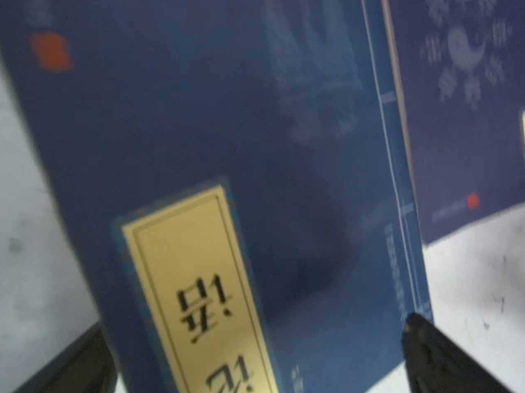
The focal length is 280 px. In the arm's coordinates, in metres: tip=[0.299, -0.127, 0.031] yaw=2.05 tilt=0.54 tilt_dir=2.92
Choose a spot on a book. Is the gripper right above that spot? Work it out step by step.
Book: at (191, 51)
Where the gripper would land: (259, 325)
Error right in the image ≈ -0.021 m
Error up in the image ≈ 0.084 m
Image right, in the arm's axes = (cos(yaw), sin(yaw)) = (cos(2.05), sin(2.05)) = (-0.461, 0.887)
Image up, in the arm's axes = (-sin(yaw), cos(yaw)) = (-0.887, -0.461)
Move = error right × image right + error up × image up = -0.021 × (-0.461, 0.887) + 0.084 × (-0.887, -0.461) = (-0.065, -0.057) m
Goal = tip + move = (0.299, -0.127) + (-0.065, -0.057) = (0.234, -0.184) m
Length of the move = √((-0.065)² + (-0.057)²) = 0.086 m
Lined up (within 0.02 m)? 0.086 ≥ 0.02, so no
